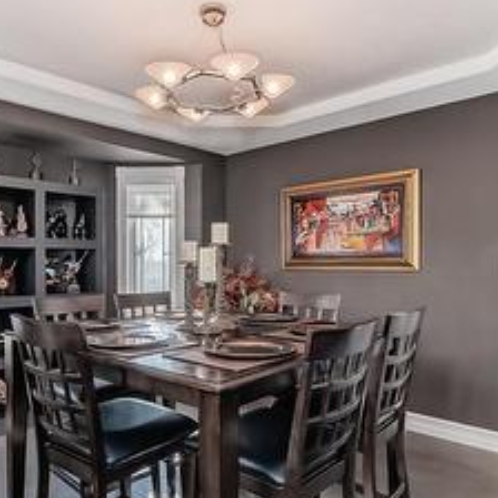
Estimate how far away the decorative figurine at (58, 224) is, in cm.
423.0
